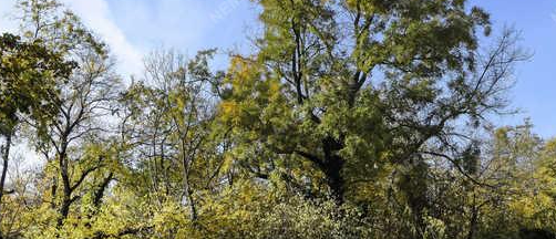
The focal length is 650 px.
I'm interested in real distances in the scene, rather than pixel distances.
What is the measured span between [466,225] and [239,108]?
30.3 feet

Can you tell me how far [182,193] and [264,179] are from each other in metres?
3.39

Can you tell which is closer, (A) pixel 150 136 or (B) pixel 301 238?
(B) pixel 301 238

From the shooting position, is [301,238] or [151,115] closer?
[301,238]

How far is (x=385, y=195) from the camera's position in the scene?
77.2 ft

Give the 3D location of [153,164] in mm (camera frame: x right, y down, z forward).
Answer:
(-5430, 1950, 28085)

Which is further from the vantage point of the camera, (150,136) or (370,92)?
(150,136)

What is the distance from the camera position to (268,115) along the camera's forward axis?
2454 cm

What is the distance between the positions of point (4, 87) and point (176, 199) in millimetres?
13351

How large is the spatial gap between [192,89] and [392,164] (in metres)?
8.78

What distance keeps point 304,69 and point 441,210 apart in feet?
24.5

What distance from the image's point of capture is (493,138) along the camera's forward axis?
25.6 m

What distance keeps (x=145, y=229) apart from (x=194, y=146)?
5.90m

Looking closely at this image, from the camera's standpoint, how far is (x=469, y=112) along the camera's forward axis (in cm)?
2407

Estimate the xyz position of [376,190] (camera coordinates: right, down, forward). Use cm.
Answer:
(376, 275, 2524)

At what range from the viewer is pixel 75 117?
26.4 metres

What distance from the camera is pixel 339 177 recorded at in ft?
84.4

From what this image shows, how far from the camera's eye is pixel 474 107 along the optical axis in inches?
955

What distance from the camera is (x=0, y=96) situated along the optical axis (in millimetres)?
12360

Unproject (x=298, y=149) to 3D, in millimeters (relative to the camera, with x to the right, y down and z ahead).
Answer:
(776, 1172, 25101)

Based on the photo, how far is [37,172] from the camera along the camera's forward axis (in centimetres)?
2854
